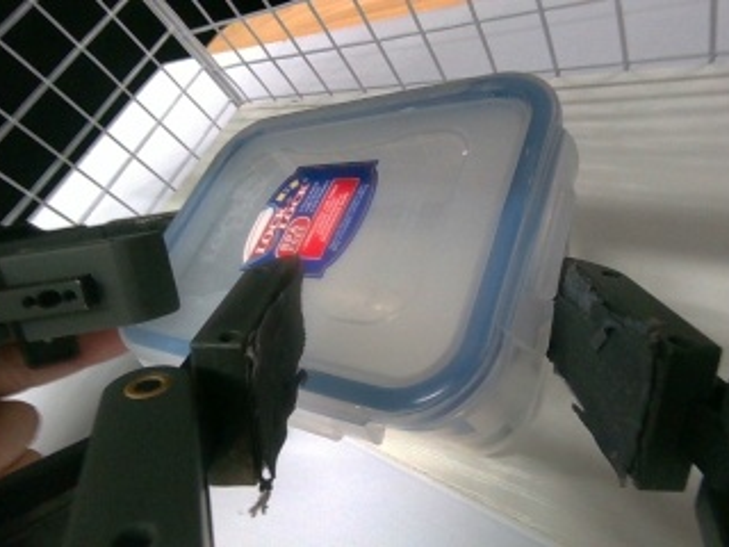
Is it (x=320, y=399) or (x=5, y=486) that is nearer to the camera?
(x=5, y=486)

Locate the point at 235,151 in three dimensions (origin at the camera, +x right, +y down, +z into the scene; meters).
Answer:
(-0.046, -0.044, 0.179)

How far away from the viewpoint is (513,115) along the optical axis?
0.109 metres

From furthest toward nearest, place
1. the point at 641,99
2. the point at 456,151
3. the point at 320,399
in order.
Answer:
the point at 641,99, the point at 456,151, the point at 320,399

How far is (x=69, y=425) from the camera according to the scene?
25.2 cm

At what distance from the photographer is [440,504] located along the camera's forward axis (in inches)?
5.48

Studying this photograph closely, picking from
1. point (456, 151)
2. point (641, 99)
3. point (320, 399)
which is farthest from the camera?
point (641, 99)

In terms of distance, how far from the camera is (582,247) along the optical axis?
0.146m

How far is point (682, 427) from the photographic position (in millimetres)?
67

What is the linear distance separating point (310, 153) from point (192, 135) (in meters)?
0.202

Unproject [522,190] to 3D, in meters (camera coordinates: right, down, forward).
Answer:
(0.033, -0.018, 0.103)

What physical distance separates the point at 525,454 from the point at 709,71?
0.448ft

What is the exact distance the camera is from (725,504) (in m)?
0.060

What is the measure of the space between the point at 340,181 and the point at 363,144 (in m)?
0.014

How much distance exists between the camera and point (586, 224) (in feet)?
0.488

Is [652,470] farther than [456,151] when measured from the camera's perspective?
No

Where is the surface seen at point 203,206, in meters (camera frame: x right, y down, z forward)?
(-0.054, -0.023, 0.170)

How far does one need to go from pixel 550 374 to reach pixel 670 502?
38 mm

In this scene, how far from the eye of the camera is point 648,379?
0.067 m

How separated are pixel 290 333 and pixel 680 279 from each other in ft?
0.339

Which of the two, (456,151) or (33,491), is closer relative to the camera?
(33,491)

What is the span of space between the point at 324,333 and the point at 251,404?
27mm

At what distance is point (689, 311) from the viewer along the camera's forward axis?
120 millimetres
